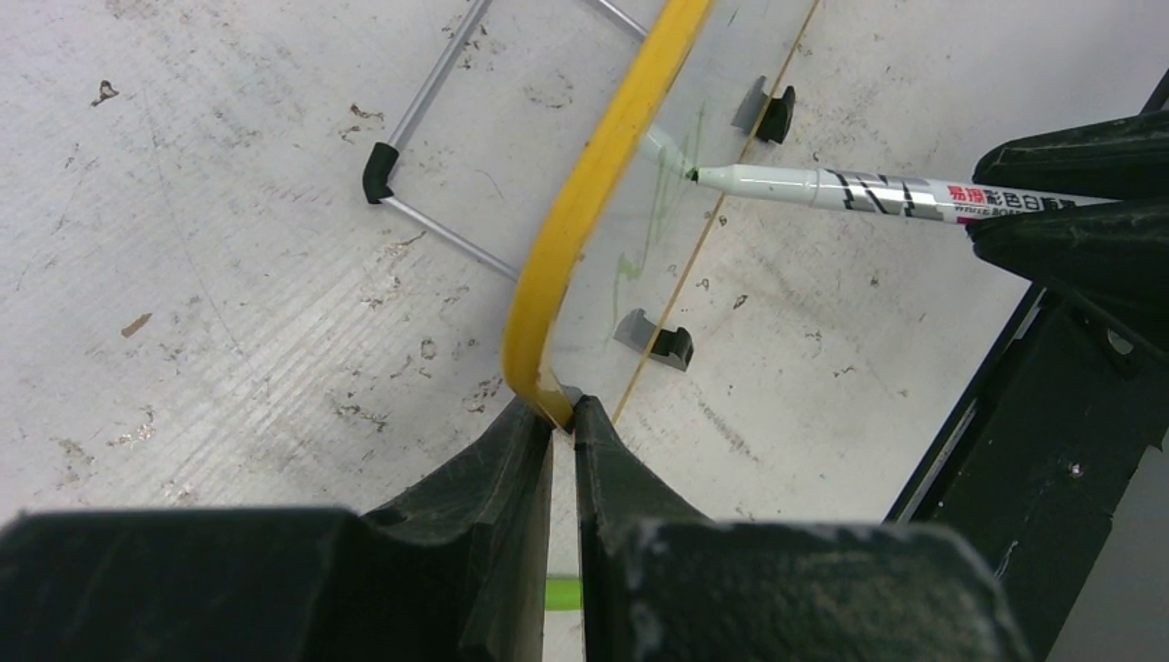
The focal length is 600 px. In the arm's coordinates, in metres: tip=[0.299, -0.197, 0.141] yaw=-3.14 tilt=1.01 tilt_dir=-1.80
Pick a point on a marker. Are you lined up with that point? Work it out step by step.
Marker: at (822, 189)
Spot straight below the gripper: (473, 398)
Offset right in the picture ≈ 0.062 m
Offset up in the picture ≈ 0.056 m
Picture right, in the arm's axes = (cos(yaw), sin(yaw)) = (cos(-3.14), sin(-3.14)) = (-1.000, -0.002)
Picture up, in the arm's axes = (-sin(yaw), cos(yaw)) = (0.002, -1.000)
Move = offset right · picture right + offset up · picture up = 0.062 · (-1.000, -0.002) + 0.056 · (0.002, -1.000) = (-0.062, -0.056) m
Target = tip + move = (0.299, -0.197) + (-0.062, -0.056) = (0.237, -0.253) m
Distance to move = √((-0.062)² + (-0.056)²) = 0.084 m
Lined up (within 0.02 m)? 0.084 ≥ 0.02, so no
